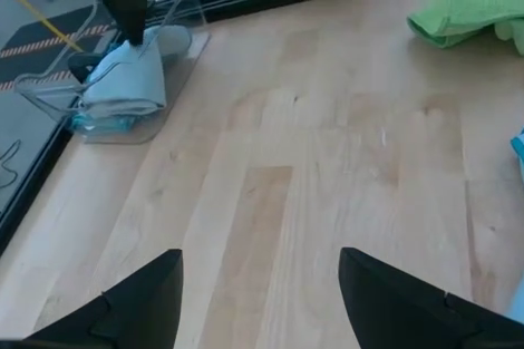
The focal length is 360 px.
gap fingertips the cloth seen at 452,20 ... 338 millimeters.
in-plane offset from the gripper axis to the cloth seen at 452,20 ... 188 millimeters to the right, 101 millimeters up.
